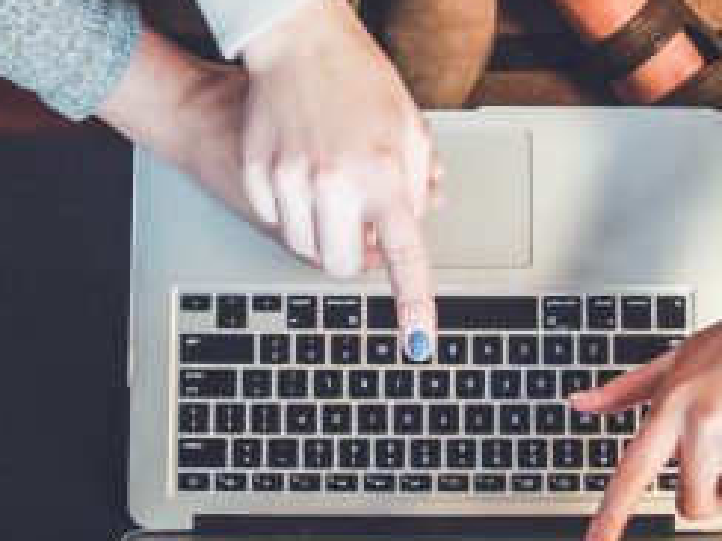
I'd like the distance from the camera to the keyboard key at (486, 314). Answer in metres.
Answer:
1.273 m
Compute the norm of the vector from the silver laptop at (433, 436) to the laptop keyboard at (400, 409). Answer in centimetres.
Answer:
2.3 cm
